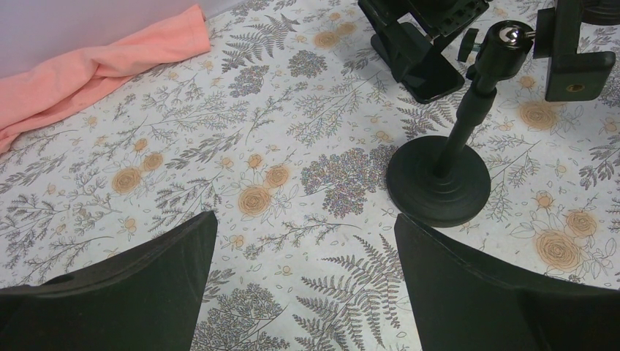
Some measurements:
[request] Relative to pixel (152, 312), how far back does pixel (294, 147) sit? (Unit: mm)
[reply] About 320 millimeters.
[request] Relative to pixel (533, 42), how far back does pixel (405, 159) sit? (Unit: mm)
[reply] About 181 millimeters.
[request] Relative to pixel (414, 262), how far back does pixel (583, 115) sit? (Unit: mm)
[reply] About 260 millimeters.
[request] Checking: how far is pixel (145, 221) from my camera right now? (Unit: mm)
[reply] About 383 millimeters.
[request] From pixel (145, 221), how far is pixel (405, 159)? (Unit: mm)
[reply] About 322 millimeters.
